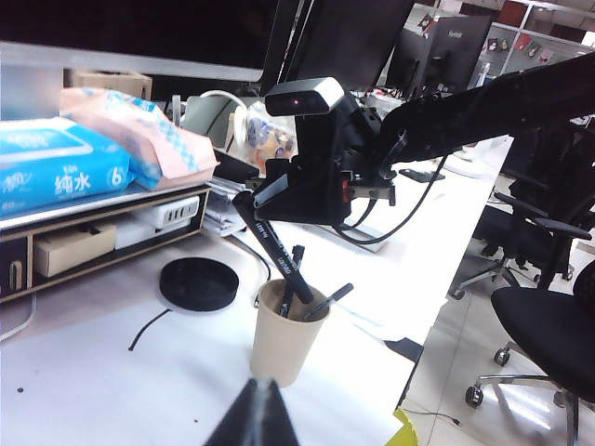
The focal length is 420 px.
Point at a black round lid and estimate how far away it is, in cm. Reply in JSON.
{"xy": [197, 283], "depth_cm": 55.2}
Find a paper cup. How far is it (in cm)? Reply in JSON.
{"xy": [284, 339], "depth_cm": 40.0}
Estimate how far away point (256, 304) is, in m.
0.560
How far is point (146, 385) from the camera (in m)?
0.398
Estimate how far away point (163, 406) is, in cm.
38.1
